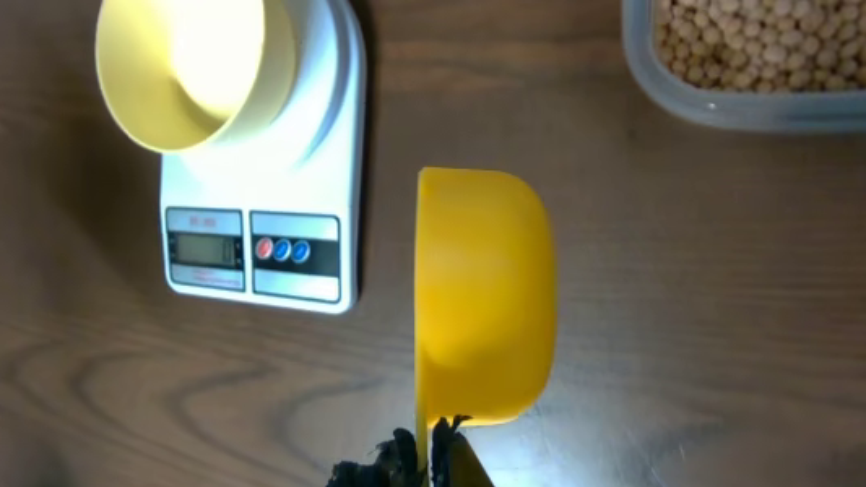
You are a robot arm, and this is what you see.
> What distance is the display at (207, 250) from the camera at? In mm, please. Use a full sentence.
The distance from the camera to the display at (207, 250) is 362 millimetres.
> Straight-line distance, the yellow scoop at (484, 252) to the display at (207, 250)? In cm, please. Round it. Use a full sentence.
The vector from the yellow scoop at (484, 252) to the display at (207, 250) has a length of 30 centimetres.
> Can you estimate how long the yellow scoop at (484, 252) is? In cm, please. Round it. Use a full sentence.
The object referred to as the yellow scoop at (484, 252) is roughly 5 centimetres long.
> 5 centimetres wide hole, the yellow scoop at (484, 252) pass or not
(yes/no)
yes
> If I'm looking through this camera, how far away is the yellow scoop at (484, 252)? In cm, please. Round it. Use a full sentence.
In this image, the depth of the yellow scoop at (484, 252) is roughly 10 centimetres.
